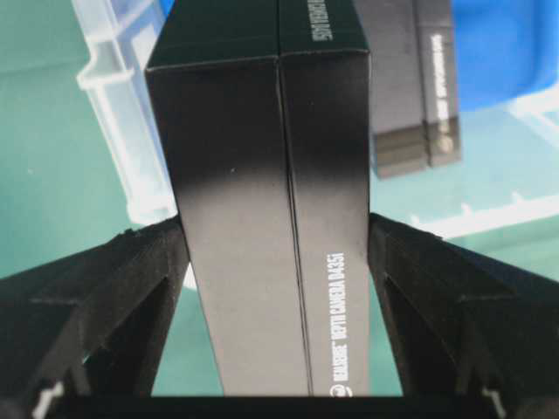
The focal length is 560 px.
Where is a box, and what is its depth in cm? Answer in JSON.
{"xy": [323, 44], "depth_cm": 12.4}
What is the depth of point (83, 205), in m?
0.455
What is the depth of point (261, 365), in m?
0.182
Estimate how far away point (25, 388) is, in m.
0.087
